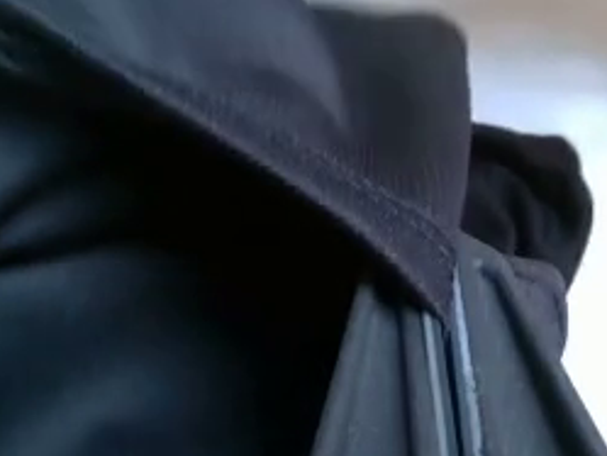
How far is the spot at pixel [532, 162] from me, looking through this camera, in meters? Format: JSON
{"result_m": 0.425}
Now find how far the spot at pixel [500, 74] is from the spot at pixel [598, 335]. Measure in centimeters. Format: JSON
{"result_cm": 16.5}
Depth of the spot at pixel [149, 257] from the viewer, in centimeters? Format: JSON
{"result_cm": 15.1}
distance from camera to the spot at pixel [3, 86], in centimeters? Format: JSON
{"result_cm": 13.8}
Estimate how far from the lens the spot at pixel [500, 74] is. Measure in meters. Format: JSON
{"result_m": 0.442}
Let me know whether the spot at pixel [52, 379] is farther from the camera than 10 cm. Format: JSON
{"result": true}
